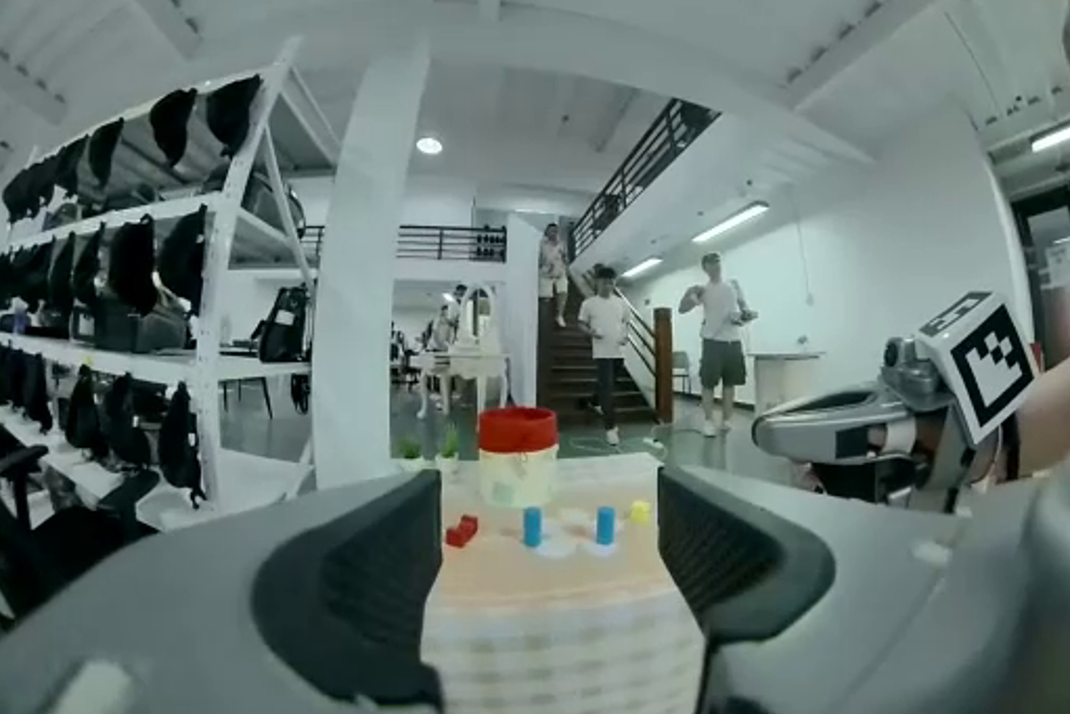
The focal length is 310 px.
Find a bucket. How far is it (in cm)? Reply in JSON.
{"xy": [516, 440], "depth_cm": 61.6}
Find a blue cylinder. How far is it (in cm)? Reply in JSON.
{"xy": [530, 514], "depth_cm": 47.8}
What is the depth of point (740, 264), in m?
3.780
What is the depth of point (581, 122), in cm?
611.1
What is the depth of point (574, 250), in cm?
772.6
